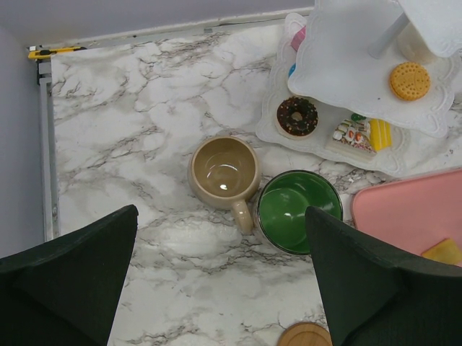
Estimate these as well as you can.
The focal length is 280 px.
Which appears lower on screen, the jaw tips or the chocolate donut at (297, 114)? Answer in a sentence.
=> In the camera image, the jaw tips appear lower than the chocolate donut at (297, 114).
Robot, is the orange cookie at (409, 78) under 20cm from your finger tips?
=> no
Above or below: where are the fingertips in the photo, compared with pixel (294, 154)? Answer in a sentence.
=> The fingertips appear below pixel (294, 154) in the photo.
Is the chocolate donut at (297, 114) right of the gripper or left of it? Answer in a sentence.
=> To bring the tool in line with the chocolate donut at (297, 114), nudge it right.
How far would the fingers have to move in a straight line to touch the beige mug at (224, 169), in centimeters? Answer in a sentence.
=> From the end effector fingertips to the beige mug at (224, 169) it is 28.7cm.
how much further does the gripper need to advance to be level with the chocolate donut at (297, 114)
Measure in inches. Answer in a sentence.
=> Counting only the direction the gripper points, the chocolate donut at (297, 114) is ahead of the jaw tips by 11.2in.
